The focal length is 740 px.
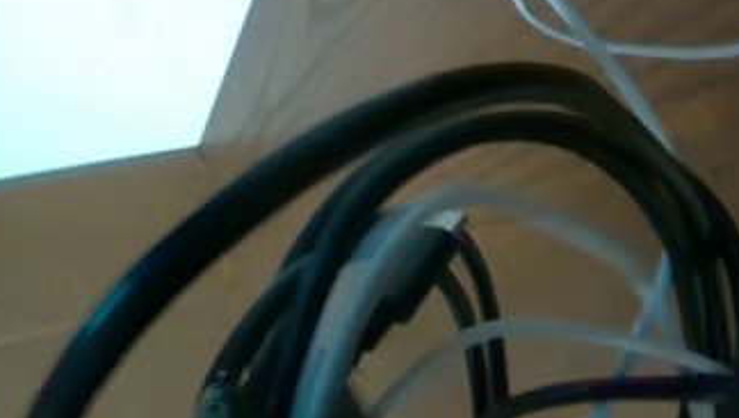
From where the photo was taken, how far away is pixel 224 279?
1032 mm

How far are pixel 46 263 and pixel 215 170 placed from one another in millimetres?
268

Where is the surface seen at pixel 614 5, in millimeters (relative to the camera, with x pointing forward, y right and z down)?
(346, 108, -91)

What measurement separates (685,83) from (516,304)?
0.179 metres

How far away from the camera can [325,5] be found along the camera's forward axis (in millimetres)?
606

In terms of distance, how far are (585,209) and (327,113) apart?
29.9cm

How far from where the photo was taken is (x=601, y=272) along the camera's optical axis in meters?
0.396

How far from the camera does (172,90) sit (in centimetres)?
90.5

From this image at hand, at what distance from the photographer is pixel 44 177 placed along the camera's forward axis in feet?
3.308

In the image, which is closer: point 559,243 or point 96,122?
point 559,243

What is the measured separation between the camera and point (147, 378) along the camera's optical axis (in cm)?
97.0

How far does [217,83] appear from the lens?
36.32 inches

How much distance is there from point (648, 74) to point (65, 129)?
77.3 centimetres

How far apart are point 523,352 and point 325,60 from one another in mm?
295

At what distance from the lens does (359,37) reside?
1.852 feet

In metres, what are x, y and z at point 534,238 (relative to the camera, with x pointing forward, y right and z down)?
(0.434, 0.090, 0.016)

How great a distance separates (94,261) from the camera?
3.265 feet

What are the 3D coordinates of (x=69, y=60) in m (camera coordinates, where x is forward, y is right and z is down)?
(0.765, -0.328, -0.162)

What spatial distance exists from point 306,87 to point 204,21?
18.2cm
